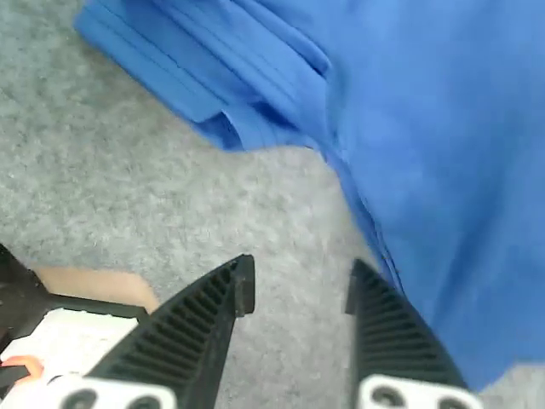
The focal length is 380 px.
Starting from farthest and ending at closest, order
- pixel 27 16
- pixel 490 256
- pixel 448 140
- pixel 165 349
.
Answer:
pixel 490 256 → pixel 448 140 → pixel 27 16 → pixel 165 349

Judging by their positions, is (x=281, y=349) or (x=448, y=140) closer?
(x=448, y=140)

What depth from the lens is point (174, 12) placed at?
17.2 centimetres

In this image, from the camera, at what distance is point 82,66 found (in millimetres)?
185

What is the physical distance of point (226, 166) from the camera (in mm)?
209

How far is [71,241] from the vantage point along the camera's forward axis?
218 millimetres

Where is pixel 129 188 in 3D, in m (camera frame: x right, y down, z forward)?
(-0.084, -0.009, 0.212)

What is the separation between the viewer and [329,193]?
0.22 m

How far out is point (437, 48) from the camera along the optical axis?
188mm

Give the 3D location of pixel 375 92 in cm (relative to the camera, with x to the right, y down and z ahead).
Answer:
(4.8, -5.7, 19.5)

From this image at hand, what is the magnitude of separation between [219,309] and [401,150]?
0.471ft

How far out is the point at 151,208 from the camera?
217 mm

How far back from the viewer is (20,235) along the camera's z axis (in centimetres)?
20.8

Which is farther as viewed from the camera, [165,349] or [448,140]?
[448,140]

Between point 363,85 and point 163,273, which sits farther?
point 163,273

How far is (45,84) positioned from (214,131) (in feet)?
0.27

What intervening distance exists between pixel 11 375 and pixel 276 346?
16.3 cm

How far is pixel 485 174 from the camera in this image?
0.699 ft

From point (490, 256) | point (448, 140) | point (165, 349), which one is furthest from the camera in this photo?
point (490, 256)

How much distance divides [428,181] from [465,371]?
148mm

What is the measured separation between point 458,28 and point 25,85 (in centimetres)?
20.8

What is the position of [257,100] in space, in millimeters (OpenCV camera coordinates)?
(-12, -51, 189)

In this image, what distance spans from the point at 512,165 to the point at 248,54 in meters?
0.15
